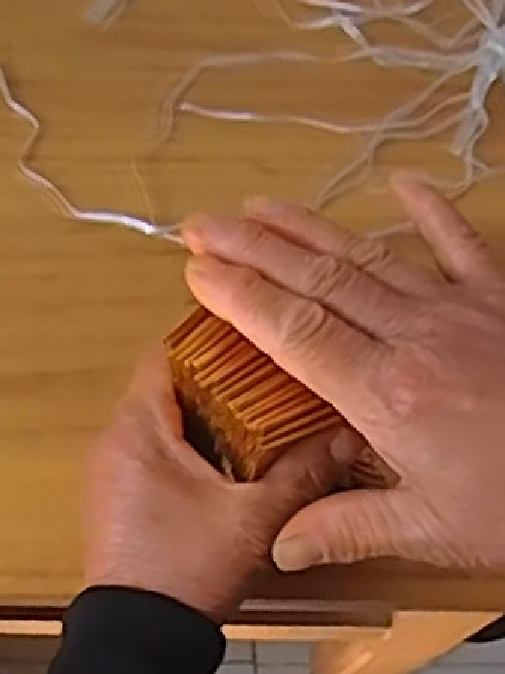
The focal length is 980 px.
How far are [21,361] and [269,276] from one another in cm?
15.9

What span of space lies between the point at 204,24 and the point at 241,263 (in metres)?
0.257

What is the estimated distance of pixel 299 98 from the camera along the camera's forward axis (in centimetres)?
51.8

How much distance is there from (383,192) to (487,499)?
0.235 metres

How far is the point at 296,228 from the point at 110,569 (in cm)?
13.0

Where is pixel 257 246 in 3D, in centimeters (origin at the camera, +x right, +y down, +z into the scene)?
(0.1, -2.9, 32.5)

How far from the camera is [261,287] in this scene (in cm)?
31.4

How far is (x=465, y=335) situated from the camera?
0.306 m

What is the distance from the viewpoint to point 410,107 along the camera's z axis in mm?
523

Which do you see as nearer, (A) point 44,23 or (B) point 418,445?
(B) point 418,445

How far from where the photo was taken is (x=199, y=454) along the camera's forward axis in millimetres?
349

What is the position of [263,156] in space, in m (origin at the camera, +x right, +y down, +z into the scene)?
(0.004, -0.087, 0.494)

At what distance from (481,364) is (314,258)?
0.201 ft

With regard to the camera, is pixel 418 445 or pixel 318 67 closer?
pixel 418 445

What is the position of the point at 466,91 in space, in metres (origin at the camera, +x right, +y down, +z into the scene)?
(0.104, -0.121, 0.526)

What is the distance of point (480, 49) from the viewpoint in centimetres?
53.1

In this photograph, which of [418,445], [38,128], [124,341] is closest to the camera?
[418,445]

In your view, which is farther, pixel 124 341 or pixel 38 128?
pixel 38 128

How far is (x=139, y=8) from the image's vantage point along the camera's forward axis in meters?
0.533

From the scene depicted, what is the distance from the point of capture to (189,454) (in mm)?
343

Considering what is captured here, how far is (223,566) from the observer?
32.7cm

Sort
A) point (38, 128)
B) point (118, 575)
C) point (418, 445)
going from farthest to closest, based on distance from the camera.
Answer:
point (38, 128), point (118, 575), point (418, 445)

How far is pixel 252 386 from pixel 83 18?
0.283m
